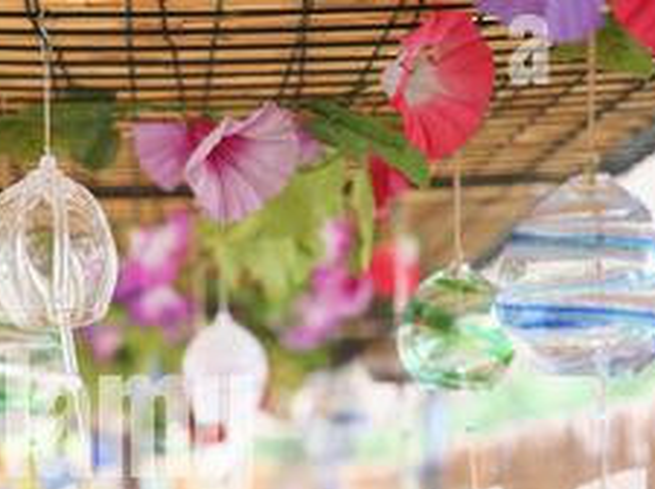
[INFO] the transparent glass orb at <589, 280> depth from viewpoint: 111.2 cm
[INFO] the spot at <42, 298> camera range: 111.9 cm
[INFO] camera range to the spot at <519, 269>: 112.7 cm
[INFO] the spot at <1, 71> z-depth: 118.1 cm
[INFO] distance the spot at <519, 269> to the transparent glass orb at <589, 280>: 3.3 cm
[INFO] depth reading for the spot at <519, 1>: 101.4 cm
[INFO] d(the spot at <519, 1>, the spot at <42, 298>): 25.0 cm
